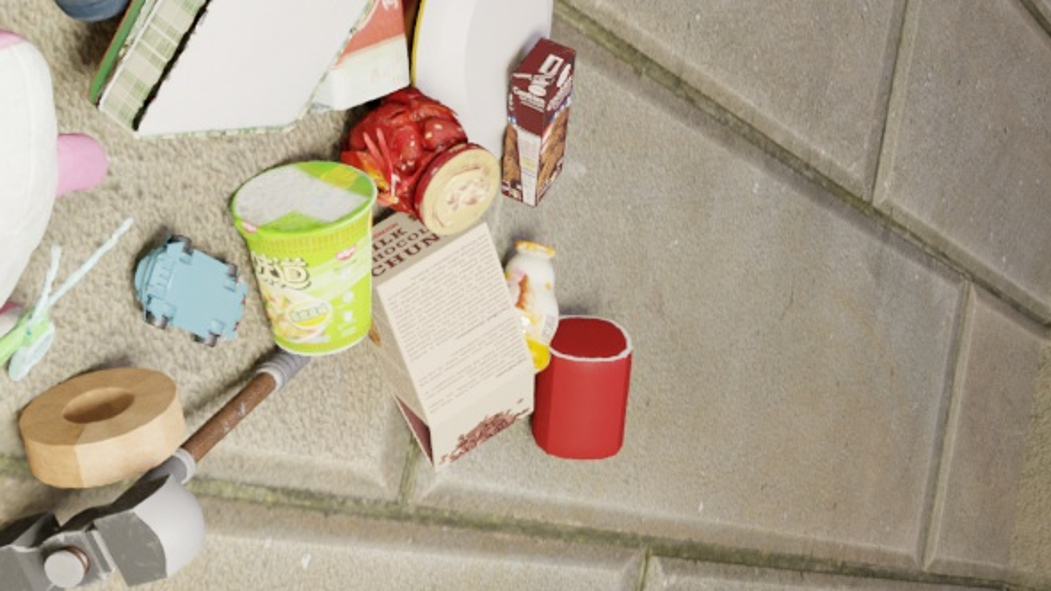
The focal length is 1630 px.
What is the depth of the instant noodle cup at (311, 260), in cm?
111.8
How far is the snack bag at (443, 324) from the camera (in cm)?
123.9
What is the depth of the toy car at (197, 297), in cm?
106.1
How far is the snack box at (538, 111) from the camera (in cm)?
133.5
